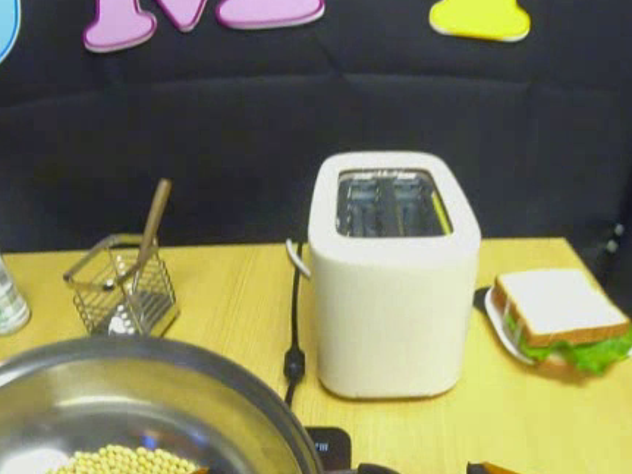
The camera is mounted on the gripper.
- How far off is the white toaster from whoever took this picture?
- 12.5 in
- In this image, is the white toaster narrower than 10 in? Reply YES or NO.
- YES
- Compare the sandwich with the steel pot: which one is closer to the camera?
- the steel pot
